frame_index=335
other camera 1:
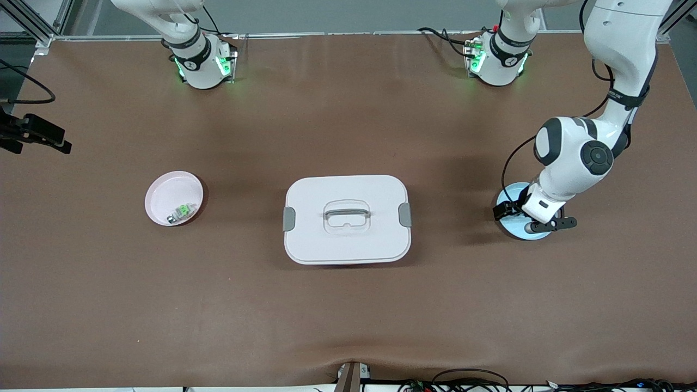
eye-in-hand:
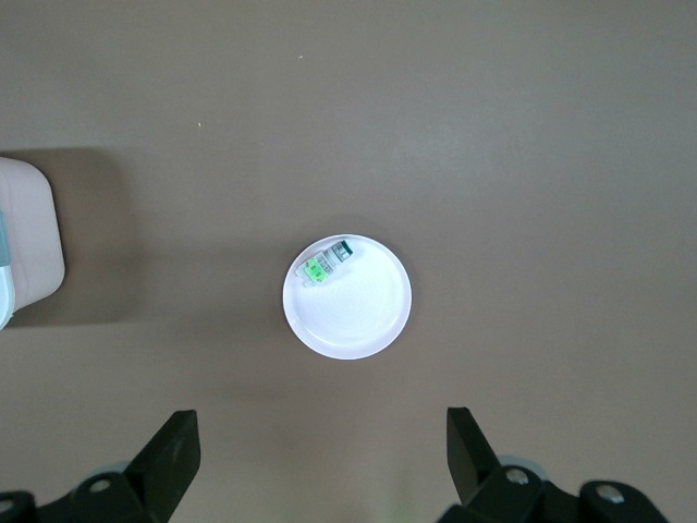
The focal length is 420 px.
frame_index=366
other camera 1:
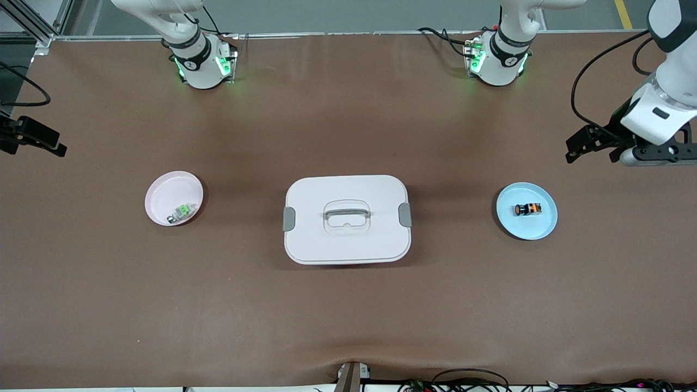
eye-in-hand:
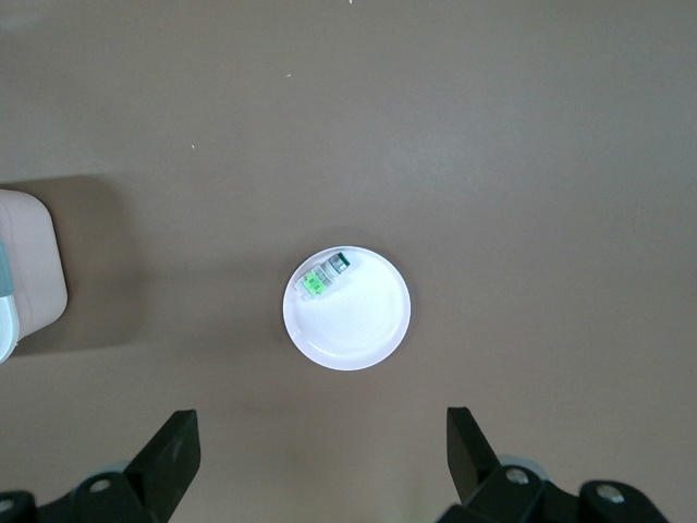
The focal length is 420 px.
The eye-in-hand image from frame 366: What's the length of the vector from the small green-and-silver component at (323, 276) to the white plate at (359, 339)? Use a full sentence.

The distance separating the small green-and-silver component at (323, 276) and the white plate at (359, 339) is roughly 11.5 cm.

